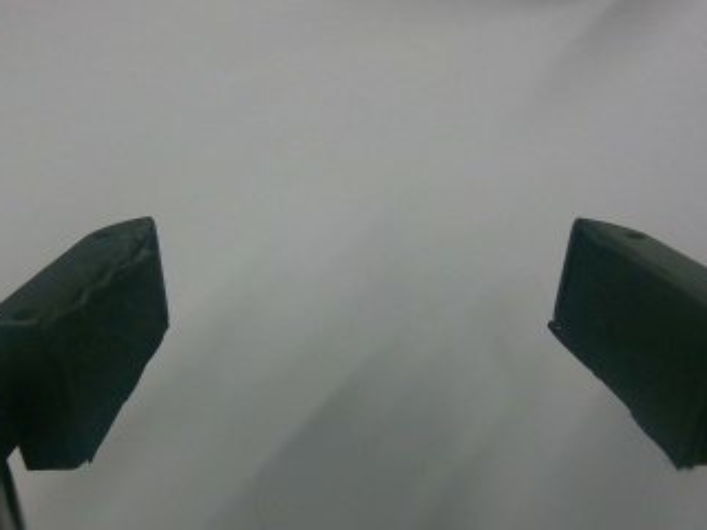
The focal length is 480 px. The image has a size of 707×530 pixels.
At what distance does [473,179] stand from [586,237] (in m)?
0.081

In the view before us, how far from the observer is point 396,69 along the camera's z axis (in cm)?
21.1

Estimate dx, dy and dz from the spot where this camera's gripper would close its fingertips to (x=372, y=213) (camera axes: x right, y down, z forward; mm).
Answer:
(7, -13, 58)

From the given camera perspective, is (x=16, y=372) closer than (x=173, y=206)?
Yes

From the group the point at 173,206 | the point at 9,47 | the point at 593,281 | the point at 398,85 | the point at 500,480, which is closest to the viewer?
the point at 593,281

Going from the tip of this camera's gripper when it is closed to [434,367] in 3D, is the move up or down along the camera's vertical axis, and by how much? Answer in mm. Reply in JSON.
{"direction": "down", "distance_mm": 33}

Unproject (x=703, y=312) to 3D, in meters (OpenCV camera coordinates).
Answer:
(0.050, 0.007, 0.071)

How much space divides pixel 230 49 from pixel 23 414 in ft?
0.699

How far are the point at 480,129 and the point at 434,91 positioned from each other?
2.9 cm

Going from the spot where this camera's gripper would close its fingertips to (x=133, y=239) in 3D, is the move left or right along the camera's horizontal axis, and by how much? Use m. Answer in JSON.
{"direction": "left", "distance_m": 0.040}

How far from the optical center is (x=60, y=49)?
0.835 feet

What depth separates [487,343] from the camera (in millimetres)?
134

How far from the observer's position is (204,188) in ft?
0.592

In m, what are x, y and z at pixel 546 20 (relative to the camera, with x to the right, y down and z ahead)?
(0.087, -0.111, 0.220)

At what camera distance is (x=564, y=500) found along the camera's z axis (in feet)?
0.362

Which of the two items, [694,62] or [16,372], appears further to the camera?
[694,62]

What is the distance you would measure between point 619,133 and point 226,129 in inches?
5.97

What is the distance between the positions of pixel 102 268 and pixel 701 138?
192mm

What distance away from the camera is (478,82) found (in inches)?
7.90

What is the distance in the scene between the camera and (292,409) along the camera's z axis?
0.128 metres

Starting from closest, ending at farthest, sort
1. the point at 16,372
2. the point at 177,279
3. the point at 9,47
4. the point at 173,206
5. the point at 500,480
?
the point at 16,372, the point at 500,480, the point at 177,279, the point at 173,206, the point at 9,47

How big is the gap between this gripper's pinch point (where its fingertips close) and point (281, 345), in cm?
4.7

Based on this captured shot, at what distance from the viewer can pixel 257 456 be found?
122 mm

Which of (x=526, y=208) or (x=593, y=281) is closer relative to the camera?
(x=593, y=281)

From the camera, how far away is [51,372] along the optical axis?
0.064 metres

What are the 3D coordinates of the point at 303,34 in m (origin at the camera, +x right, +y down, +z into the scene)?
(-0.025, -0.115, 0.236)

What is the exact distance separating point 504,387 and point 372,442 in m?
0.037
